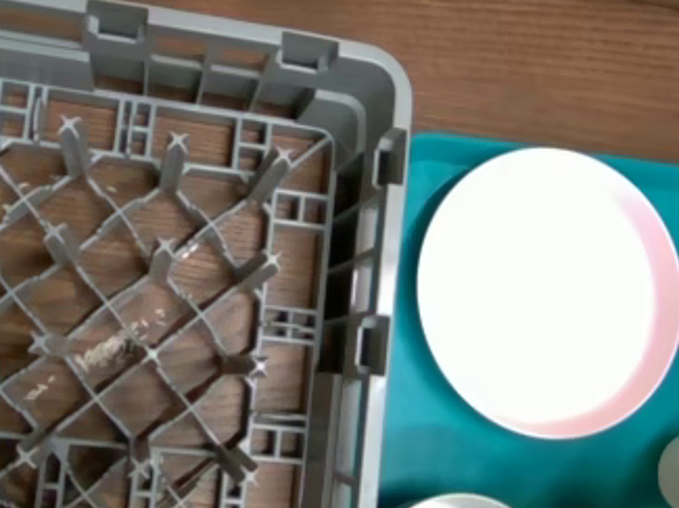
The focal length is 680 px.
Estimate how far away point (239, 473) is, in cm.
39.2
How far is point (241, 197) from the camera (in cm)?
41.3
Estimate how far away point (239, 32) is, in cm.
33.2
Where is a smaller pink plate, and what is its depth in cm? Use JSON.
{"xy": [548, 272], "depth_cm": 45.1}
